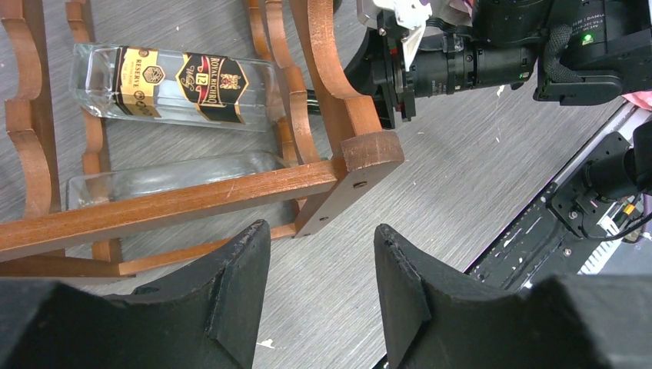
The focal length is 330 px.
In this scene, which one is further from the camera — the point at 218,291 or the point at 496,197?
the point at 496,197

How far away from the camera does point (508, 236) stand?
456 millimetres

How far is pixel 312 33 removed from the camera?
18.5cm

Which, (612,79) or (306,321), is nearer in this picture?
(612,79)

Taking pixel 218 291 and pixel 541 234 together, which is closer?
pixel 218 291

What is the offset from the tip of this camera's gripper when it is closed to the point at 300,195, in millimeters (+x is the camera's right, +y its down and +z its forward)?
(-10, -13, 20)

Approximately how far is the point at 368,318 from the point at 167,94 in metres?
0.331

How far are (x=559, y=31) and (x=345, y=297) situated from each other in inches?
13.01

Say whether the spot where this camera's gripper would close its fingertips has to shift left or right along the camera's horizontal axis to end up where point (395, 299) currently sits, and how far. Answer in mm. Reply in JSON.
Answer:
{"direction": "right", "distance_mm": 23}

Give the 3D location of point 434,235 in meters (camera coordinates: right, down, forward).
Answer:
(0.142, 0.064, 0.436)

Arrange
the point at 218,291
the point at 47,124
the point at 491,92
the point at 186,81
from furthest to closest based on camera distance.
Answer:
the point at 491,92 → the point at 186,81 → the point at 47,124 → the point at 218,291

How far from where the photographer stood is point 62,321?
36mm

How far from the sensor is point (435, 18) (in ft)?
1.015

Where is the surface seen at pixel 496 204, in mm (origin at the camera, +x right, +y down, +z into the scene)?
(241, 25, 466)

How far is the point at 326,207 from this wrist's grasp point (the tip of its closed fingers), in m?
0.072

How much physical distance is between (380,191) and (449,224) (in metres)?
0.104

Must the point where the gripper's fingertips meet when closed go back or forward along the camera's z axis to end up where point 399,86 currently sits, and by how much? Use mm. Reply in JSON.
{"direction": "forward", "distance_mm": 142}

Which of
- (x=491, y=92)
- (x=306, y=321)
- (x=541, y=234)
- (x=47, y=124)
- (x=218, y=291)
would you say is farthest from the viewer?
(x=491, y=92)

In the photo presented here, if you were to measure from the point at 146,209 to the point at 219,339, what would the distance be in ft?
0.291

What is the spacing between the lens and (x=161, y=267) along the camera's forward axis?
36.3 centimetres

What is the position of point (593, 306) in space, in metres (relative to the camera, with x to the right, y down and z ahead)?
(0.027, 0.012, 0.033)

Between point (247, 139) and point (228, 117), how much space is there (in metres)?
0.067

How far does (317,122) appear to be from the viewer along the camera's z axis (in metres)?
0.447

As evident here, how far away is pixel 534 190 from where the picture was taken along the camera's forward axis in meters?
0.485

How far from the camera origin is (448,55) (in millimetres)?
297

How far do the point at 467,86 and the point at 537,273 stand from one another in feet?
0.962

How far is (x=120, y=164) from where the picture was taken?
1.263 feet
